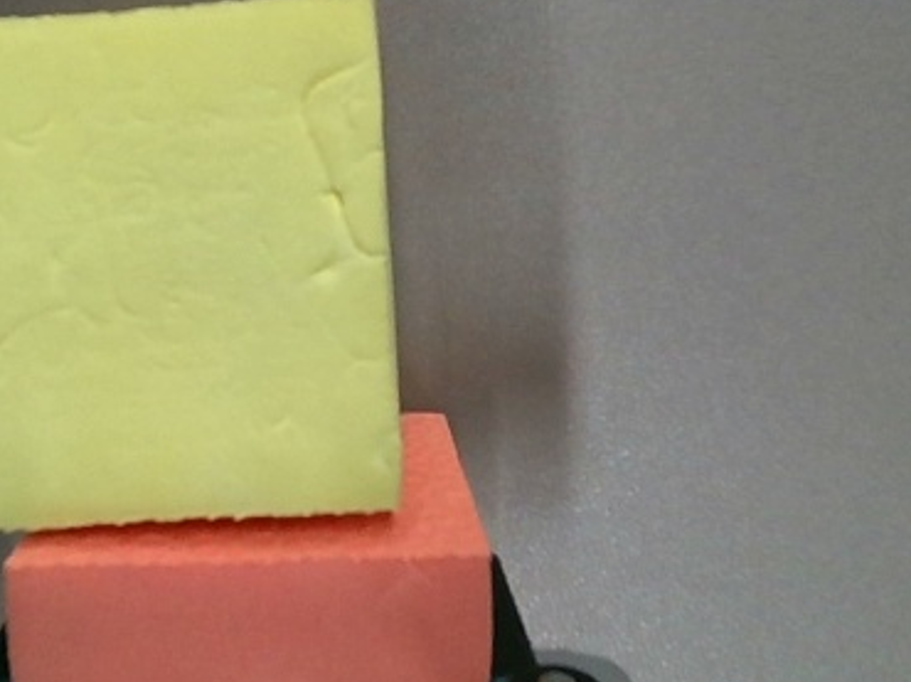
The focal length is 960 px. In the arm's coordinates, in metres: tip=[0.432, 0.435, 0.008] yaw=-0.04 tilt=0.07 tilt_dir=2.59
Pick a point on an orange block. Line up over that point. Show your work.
Orange block: pixel (222, 673)
Spot straight below the gripper: (272, 591)
Error right in the image ≈ -0.001 m
Error up in the image ≈ 0.013 m (as if seen from straight overhead; perspective puts the point's pixel below the landing spot)
Image right, in the arm's axes = (cos(yaw), sin(yaw)) = (cos(-0.04), sin(-0.04)) = (0.999, -0.040)
Image up, in the arm's axes = (-sin(yaw), cos(yaw)) = (0.040, 0.999)
Move = error right * image right + error up * image up = -0.001 * (0.999, -0.040) + 0.013 * (0.040, 0.999) = (0.000, 0.013) m
Target = tip + move = (0.432, 0.435) + (0.000, 0.013) = (0.432, 0.448) m
Distance to move = sqrt(0.000^2 + 0.013^2) = 0.013 m
Lined up to begin with (within 0.02 m)? 0.013 < 0.02, so yes
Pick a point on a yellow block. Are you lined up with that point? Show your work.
Yellow block: pixel (141, 193)
Spot straight below the gripper: (272, 591)
Error right in the image ≈ -0.009 m
Error up in the image ≈ 0.070 m
Image right, in the arm's axes = (cos(yaw), sin(yaw)) = (cos(-0.04), sin(-0.04)) = (0.999, -0.040)
Image up, in the arm's axes = (-sin(yaw), cos(yaw)) = (0.040, 0.999)
Move = error right * image right + error up * image up = -0.009 * (0.999, -0.040) + 0.070 * (0.040, 0.999) = (-0.006, 0.070) m
Target = tip + move = (0.432, 0.435) + (-0.006, 0.070) = (0.426, 0.505) m
Distance to move = sqrt((-0.006)^2 + 0.070^2) = 0.070 m
Lined up (within 0.02 m)? 0.070 >= 0.02, so no
